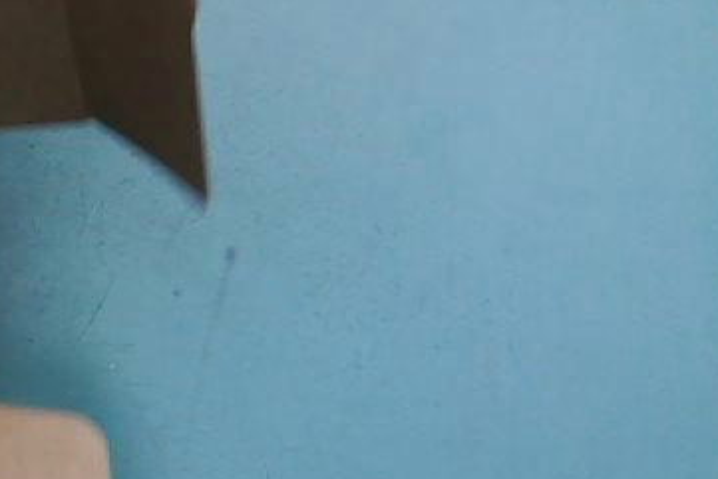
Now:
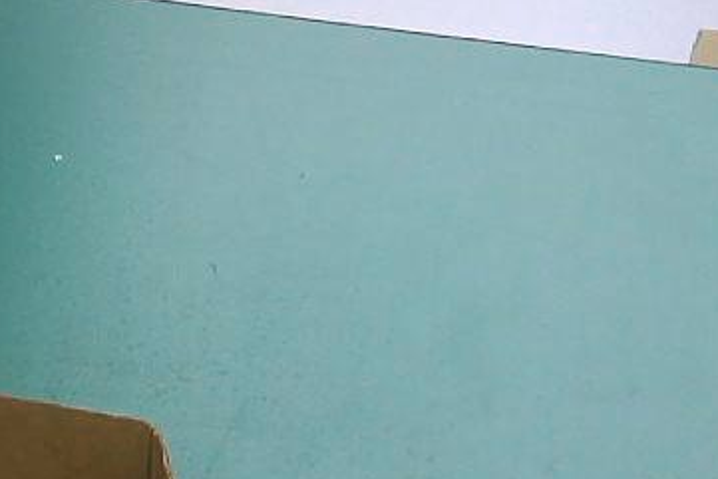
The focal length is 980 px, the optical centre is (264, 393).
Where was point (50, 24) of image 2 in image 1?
out of view
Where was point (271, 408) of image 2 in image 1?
[243, 177]
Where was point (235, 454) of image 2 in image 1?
[206, 210]
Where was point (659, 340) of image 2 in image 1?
[614, 158]
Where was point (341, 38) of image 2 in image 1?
out of view
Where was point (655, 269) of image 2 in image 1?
[614, 101]
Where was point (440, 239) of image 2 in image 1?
[413, 57]
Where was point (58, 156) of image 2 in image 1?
out of view
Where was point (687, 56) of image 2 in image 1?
out of view
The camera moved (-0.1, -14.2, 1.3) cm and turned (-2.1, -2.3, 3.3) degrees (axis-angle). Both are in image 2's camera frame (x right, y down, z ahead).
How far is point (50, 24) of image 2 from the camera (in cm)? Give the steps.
Same point in image 1: out of view, so can't triangulate
Depth by eye ≈ 64.1 cm
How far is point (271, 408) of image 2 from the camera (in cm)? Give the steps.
Same point in image 1: (243, 177)
Lens distortion: small
Without the rotation = (243, 177) rotated by (2.1, 2.3, -3.3) degrees = (269, 140)
Shift in y = 140 - 408 = -268 px
Pixels from centre = 140 - 393 = -253 px
Depth = (focal length × move down - pixels from centre × move ahead) / shift = (980 × (-14.2) - (-253) × 1.3) / (-268) = (-13916 - (-328.9)) / (-268) = -13587.1 / (-268) = 50.7 cm
